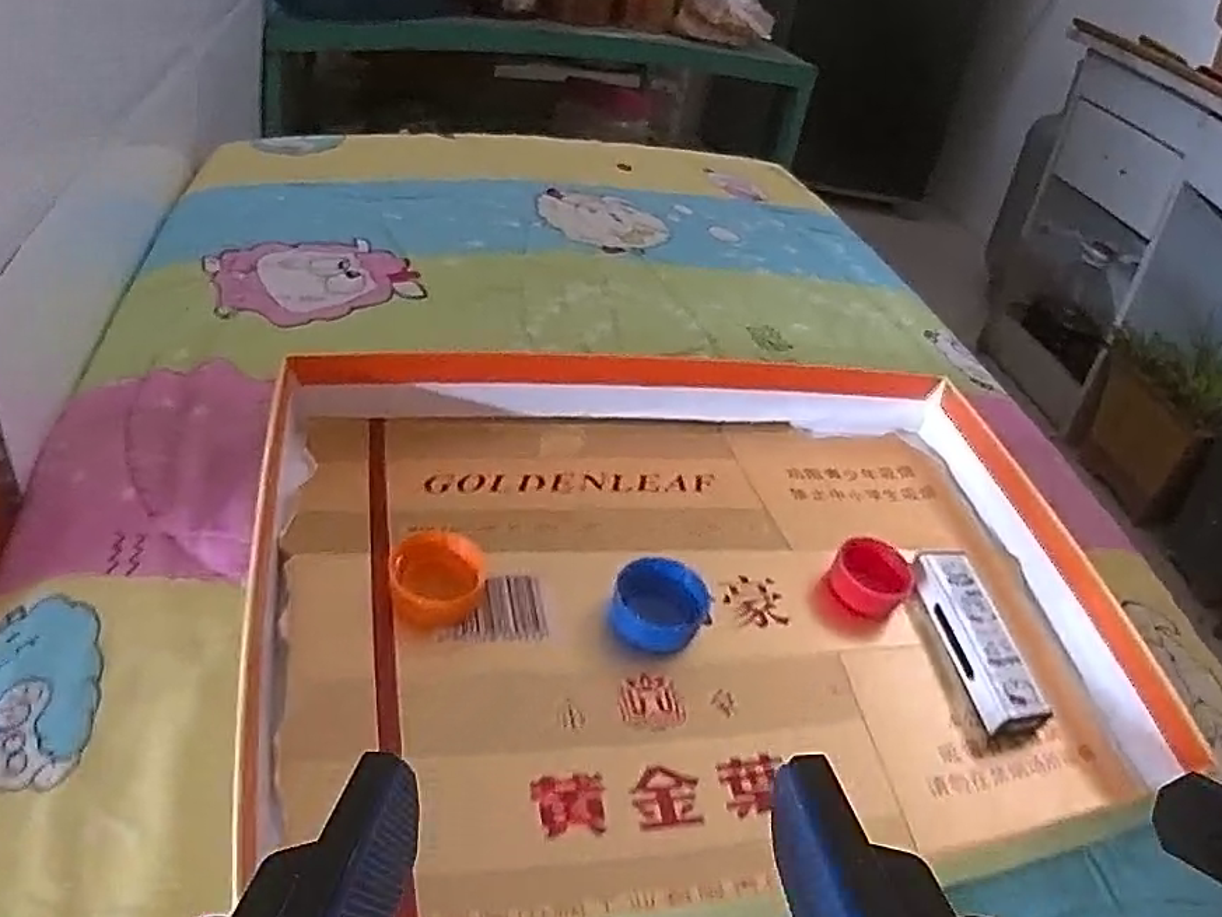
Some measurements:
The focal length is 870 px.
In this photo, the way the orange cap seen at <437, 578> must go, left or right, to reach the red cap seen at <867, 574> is right.
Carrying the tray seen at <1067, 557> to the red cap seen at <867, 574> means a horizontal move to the left in the frame.
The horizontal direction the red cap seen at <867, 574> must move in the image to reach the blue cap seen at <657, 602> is left.
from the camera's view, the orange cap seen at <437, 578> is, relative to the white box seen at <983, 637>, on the left.
